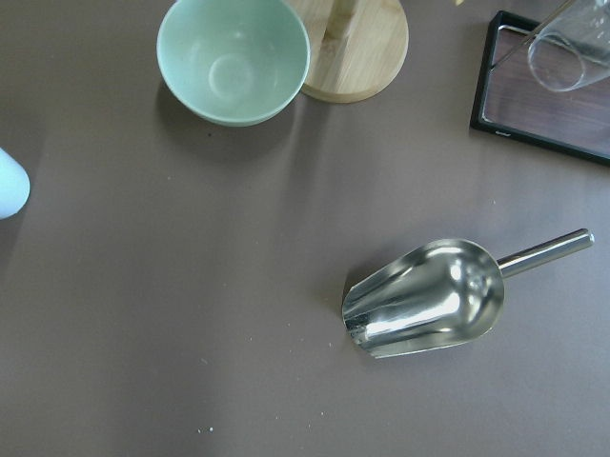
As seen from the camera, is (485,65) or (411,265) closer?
(411,265)

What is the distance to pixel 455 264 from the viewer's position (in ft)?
1.355

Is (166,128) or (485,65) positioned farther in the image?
(485,65)

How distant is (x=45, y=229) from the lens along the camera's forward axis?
40.7cm

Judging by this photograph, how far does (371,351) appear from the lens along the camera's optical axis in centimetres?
41.7

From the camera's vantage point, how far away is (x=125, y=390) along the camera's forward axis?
0.396 m

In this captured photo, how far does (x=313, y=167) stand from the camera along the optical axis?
44.5 centimetres

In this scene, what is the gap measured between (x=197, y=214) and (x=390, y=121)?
0.219 metres

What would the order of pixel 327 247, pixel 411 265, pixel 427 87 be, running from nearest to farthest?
pixel 411 265 → pixel 327 247 → pixel 427 87

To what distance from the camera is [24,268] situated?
15.76 inches

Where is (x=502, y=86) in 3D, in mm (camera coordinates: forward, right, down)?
(477, 213, -153)

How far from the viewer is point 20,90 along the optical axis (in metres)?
0.421

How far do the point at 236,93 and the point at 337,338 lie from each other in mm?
260

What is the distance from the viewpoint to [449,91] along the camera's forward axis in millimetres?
474

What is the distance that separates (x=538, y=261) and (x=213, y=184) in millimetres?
314

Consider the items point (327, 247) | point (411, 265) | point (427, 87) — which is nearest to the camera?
point (411, 265)

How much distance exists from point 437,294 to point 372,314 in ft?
0.209

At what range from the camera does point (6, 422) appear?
38.2 centimetres

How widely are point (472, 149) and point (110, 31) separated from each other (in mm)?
390

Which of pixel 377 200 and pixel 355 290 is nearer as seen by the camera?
pixel 355 290

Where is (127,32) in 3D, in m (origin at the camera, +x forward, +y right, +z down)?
(0.441, -0.179, -0.195)

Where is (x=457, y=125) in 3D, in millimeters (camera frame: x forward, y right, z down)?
(470, 162, -109)

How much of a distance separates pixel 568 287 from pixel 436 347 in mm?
168
